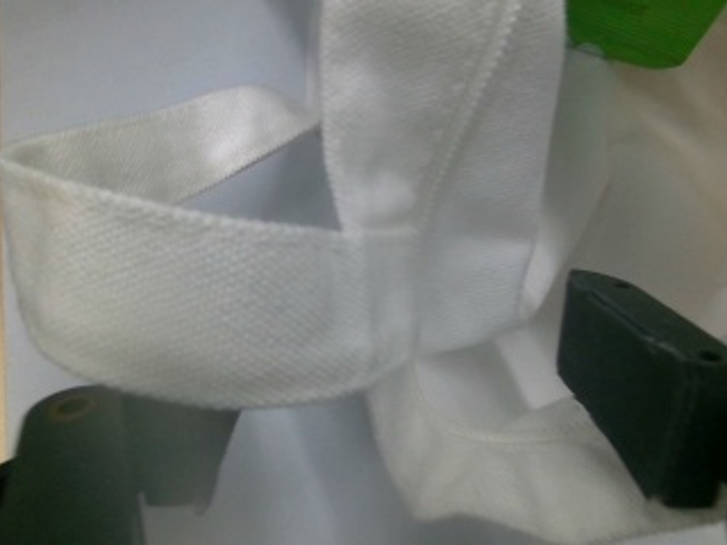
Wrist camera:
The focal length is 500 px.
- Which has the larger distance to the camera, the surface at (230, 55) or the white strap at (221, 319)? Answer in JSON.
- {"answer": "surface at (230, 55)"}
- The surface at (628, 173) farther than the surface at (614, 409) by, in cm? A rough figure will do. Answer in JSON.
- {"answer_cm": 9}
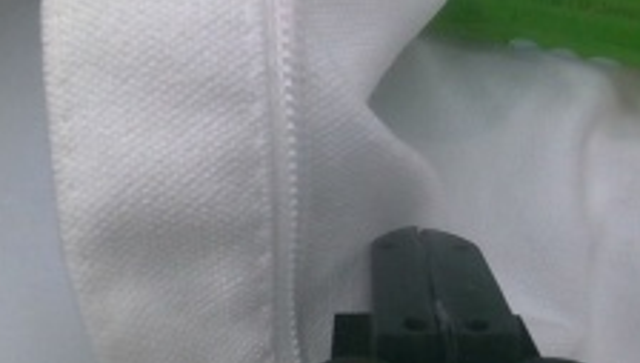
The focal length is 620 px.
- Which has the larger distance to the camera, the surface at (95, 30) or the surface at (567, 347)? Answer in JSON.
- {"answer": "surface at (567, 347)"}
- The surface at (21, 4) farther than the surface at (467, 304) by, in cm? A rough figure will do. Answer in JSON.
- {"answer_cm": 16}
